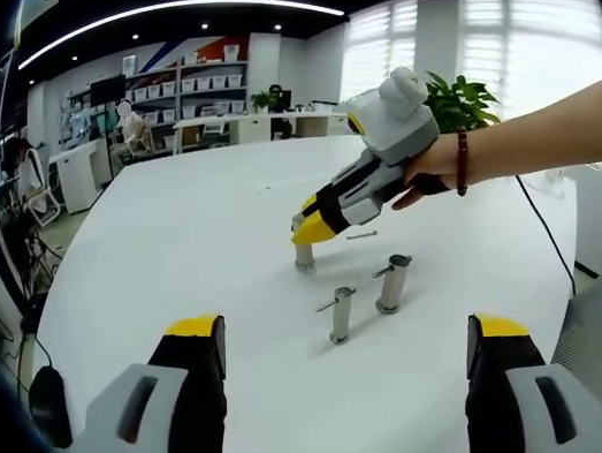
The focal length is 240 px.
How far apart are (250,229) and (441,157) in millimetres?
303

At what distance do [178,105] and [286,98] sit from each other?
8.014 feet

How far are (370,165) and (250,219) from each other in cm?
25.0

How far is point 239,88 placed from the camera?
4.48 meters

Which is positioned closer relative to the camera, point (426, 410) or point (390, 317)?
point (426, 410)

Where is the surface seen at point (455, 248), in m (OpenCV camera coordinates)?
(0.241, 0.038, 0.328)

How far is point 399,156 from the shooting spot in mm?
192

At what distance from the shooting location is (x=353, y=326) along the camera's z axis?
224 mm

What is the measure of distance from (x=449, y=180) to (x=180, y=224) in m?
0.43

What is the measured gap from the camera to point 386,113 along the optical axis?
0.18 metres

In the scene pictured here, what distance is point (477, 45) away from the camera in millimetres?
1529

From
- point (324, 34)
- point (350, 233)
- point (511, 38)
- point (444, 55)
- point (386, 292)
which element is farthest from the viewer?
point (324, 34)

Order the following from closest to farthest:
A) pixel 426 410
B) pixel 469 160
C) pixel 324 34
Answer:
1. pixel 426 410
2. pixel 469 160
3. pixel 324 34

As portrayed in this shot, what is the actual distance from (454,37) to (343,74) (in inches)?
94.73

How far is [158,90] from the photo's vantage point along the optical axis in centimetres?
380.3

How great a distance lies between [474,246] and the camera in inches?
12.89

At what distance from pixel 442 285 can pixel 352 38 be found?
4.66m

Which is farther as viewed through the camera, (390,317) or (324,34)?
(324,34)

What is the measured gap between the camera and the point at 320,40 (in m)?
4.18

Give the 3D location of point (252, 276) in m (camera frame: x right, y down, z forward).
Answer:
(-0.061, 0.061, 0.295)

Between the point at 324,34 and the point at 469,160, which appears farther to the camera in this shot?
the point at 324,34

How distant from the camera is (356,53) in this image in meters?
3.39

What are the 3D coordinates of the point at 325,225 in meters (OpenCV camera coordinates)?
(0.024, -0.001, 0.237)
